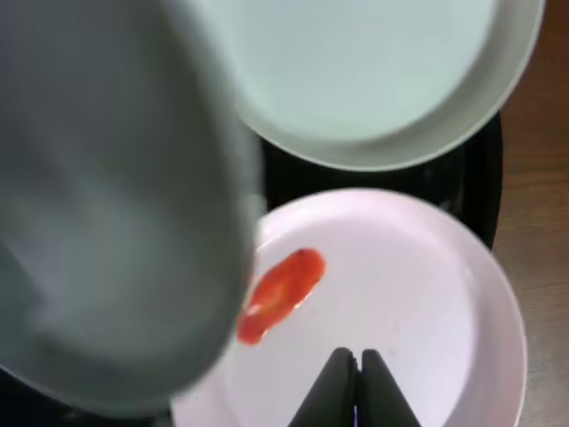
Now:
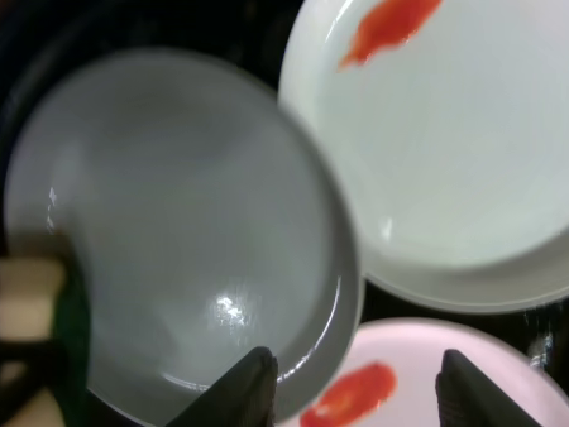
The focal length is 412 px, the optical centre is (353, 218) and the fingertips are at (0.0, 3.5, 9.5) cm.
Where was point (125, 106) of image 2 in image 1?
out of view
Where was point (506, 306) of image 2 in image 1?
[413, 163]
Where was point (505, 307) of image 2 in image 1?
[412, 164]
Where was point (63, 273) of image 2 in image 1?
out of view
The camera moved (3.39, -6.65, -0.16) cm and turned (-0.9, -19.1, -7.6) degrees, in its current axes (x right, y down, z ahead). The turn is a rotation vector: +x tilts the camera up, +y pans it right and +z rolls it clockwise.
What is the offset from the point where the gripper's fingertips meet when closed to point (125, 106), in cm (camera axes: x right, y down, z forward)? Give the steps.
Match in image 1: out of view, so can't triangulate
Depth ≈ 20.7 cm
Right of the camera ≈ -11.6 cm
Down from the camera ≈ -5.7 cm
Offset = (right, down, depth) - fingertips = (-11.6, -5.7, 20.7) - (0.0, 3.5, 9.5) = (-11.6, -9.2, 11.2) cm
Is that point where the fingertips would close? no
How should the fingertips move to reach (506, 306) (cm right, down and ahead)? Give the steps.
Match in image 1: (413, 163)
Lens distortion: small
Corrected for the turn = (413, 163) rotated by (0.9, 19.1, 7.6) degrees = (575, 169)
Disparity in y = 169 - 306 = -137 px
Pixels from centre = 169 - 218 = -49 px
Depth = (focal length · move down - pixels from centre · move ahead) / disparity = (412 · (-6.65) - (-49) · (-0.16)) / (-137) = (-2739.8 - 7.84) / (-137) = -2747.64 / (-137) = 20.1 cm
Right of the camera = (x - centre x) · depth / focal length = (506 - 353) · 20.1 / 412 = 7.5 cm
Down from the camera = (y - centre y) · depth / focal length = (306 - 218) · 20.1 / 412 = 4.3 cm
Offset = (right, down, depth) - fingertips = (7.5, 4.3, 20.1) - (0.0, 3.5, 9.5) = (7.5, 0.8, 10.6) cm
Is that point where the fingertips would close? no
